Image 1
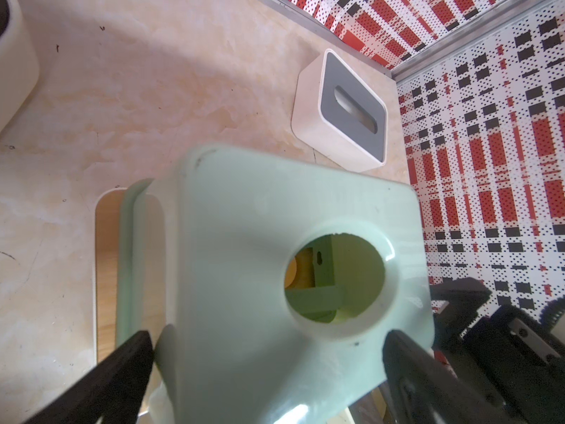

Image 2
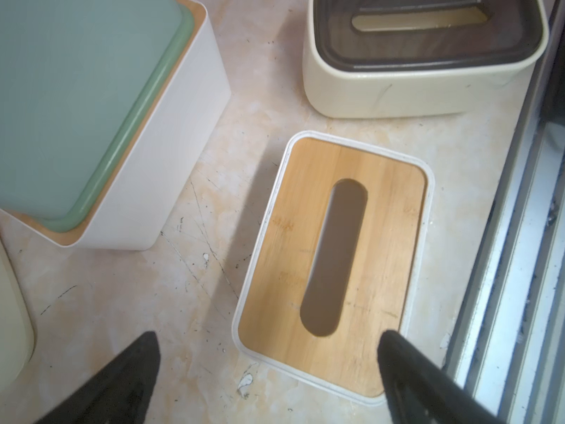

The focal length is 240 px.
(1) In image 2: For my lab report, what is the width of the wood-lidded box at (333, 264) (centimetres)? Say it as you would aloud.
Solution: thirteen centimetres
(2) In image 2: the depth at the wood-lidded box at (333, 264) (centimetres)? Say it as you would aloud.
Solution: nineteen centimetres
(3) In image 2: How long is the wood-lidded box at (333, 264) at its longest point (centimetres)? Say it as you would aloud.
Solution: eighteen centimetres
